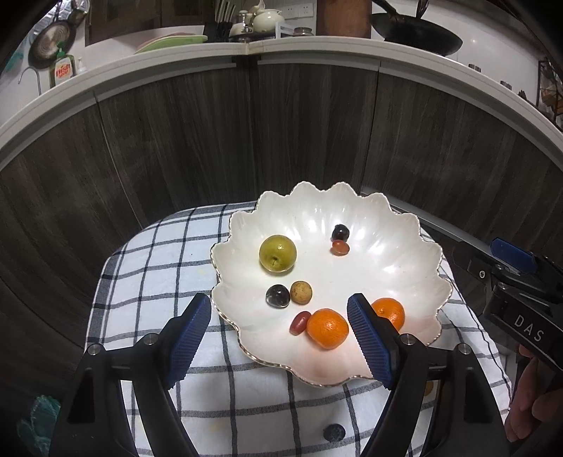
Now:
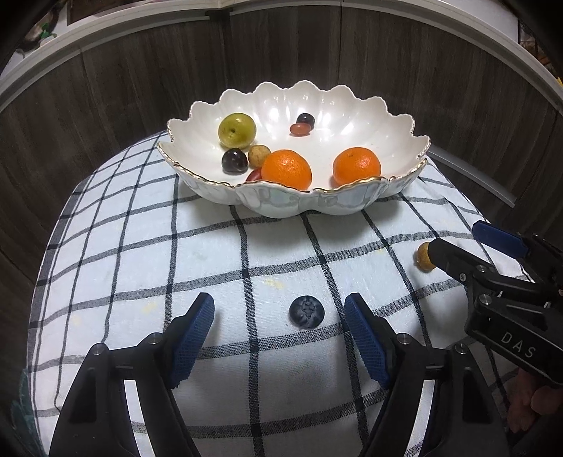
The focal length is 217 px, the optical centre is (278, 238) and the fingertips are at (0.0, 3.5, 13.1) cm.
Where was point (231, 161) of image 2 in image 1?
[275, 298]
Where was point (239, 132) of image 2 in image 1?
[281, 261]
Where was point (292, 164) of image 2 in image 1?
[334, 326]
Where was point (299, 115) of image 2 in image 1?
[335, 227]
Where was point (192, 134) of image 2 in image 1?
[234, 253]
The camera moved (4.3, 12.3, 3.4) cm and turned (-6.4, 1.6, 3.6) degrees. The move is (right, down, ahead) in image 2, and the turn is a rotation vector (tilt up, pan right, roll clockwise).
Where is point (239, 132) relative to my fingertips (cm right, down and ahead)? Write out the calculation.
Same point in image 1: (281, 261)
Lens distortion: too large to triangulate
Depth ≈ 23.0 cm
Right of the camera ≈ -4.6 cm
Down from the camera ≈ -12.6 cm
From the fingertips = (right, down, depth) − fingertips = (-4.6, -12.6, 23.0) − (0.0, 3.5, 13.1) = (-4.6, -16.1, 9.9) cm
Between the fingers? no
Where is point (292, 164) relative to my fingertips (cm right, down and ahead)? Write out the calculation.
Same point in image 1: (334, 326)
Lens distortion: too large to triangulate
Depth ≈ 16.8 cm
Right of the camera ≈ 1.2 cm
Down from the camera ≈ -6.1 cm
From the fingertips = (right, down, depth) − fingertips = (1.2, -6.1, 16.8) − (0.0, 3.5, 13.1) = (1.2, -9.6, 3.7) cm
Between the fingers? no
